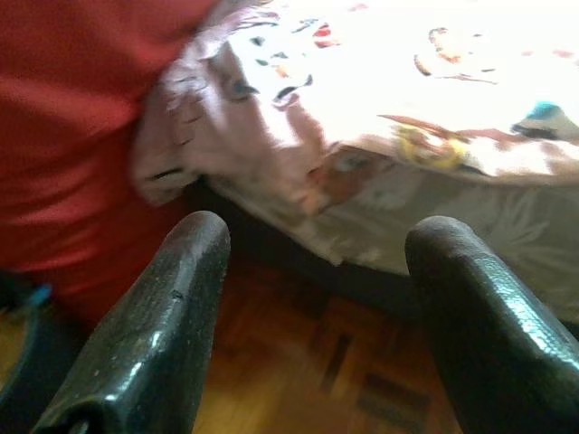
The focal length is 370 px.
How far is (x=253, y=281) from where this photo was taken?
0.88 meters

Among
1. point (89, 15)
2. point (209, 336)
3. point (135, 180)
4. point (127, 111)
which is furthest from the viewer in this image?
point (135, 180)

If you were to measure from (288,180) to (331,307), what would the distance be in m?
0.41

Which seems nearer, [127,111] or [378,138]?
[378,138]

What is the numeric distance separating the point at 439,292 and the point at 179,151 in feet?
1.84

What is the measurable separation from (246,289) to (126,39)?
1.898 feet

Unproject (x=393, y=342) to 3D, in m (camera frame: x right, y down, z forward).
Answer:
(0.233, 0.276, 0.796)

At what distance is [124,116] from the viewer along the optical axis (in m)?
0.55

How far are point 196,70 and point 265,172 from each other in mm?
187

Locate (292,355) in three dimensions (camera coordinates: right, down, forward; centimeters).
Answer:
(1.0, 30.7, 80.0)

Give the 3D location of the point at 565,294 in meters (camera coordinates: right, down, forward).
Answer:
(0.386, 0.108, 0.497)

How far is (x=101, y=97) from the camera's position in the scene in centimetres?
49.4

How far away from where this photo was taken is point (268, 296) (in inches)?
33.67

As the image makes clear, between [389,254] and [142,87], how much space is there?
46.4 centimetres

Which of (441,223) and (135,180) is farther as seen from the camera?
(135,180)

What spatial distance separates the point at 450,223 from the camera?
0.304 ft

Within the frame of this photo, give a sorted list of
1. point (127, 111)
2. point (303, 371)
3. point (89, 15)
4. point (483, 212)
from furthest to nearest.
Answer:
point (303, 371)
point (127, 111)
point (483, 212)
point (89, 15)

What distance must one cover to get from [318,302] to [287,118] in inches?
18.99

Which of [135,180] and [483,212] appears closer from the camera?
[483,212]

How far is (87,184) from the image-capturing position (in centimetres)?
56.2

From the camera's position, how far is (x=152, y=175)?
61.5 centimetres

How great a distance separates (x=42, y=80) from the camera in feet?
1.32

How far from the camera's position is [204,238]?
0.269 ft
